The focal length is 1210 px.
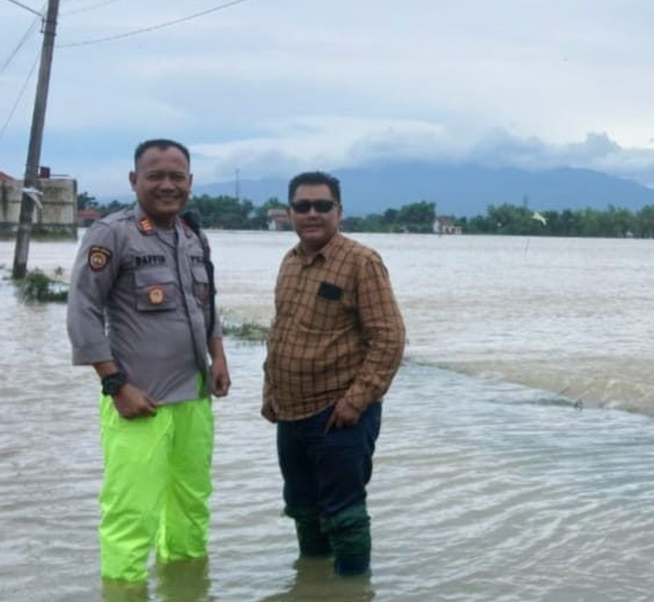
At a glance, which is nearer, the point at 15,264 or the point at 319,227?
the point at 319,227

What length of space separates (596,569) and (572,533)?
2.22 feet

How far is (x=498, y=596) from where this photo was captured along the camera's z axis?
211 inches

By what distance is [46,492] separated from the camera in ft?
23.6

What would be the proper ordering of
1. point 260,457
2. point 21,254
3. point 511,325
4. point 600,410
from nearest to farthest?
point 260,457, point 600,410, point 511,325, point 21,254

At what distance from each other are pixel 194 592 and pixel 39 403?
5571mm

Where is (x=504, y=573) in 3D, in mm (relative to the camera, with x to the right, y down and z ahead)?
(832, 1273, 5671)

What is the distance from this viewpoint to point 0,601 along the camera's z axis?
5.23 meters

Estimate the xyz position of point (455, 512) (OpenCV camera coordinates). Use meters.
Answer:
(0.73, 1.19, 6.84)

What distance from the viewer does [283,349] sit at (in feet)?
17.1

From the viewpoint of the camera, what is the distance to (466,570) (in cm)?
573

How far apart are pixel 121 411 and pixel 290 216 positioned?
3.74 ft

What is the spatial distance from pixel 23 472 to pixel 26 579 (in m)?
2.26

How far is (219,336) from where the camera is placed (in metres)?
5.34

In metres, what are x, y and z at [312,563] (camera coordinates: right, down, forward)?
(-0.07, 1.24, 5.69)

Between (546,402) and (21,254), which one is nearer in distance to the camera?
(546,402)

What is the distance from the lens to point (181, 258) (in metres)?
5.05

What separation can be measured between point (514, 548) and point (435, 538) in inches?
17.0

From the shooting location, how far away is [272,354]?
5271 millimetres

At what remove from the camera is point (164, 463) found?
4957 mm

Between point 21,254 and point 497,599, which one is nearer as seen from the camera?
point 497,599

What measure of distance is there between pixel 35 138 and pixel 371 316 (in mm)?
24312

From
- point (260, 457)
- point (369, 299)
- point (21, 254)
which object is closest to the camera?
point (369, 299)
